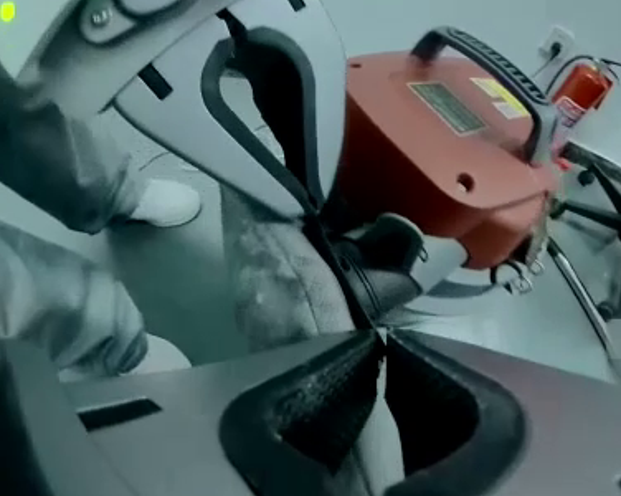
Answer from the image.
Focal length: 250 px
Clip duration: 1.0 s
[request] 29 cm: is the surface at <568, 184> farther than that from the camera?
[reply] yes
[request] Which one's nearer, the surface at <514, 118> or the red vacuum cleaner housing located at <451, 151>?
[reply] the red vacuum cleaner housing located at <451, 151>
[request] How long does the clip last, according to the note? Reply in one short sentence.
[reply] The clip lasts 1.0 s.
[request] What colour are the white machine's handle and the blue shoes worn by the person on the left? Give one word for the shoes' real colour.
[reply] White
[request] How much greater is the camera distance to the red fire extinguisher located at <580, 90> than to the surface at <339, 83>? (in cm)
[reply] approximately 26.3 cm
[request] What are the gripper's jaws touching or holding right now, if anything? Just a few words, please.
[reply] A dark strip or strap-like piece
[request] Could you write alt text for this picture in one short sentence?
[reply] A gripper reaches down beside a bulky machine with a carrying handle while someone stands nearby.
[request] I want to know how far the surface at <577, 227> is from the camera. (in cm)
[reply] approximately 57.8 cm
